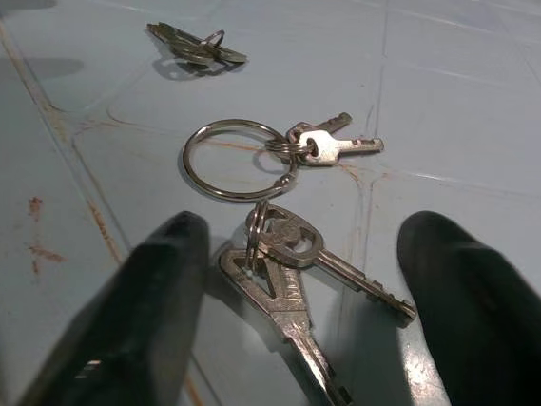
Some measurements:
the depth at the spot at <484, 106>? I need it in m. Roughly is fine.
0.21 meters or so.
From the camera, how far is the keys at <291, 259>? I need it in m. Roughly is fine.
0.11 meters, roughly.
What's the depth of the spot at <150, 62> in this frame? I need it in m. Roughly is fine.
Somewhere near 0.18 meters.
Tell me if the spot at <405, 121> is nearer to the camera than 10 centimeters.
nope
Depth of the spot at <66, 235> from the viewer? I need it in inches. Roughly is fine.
4 inches or so.
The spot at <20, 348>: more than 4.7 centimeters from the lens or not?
yep
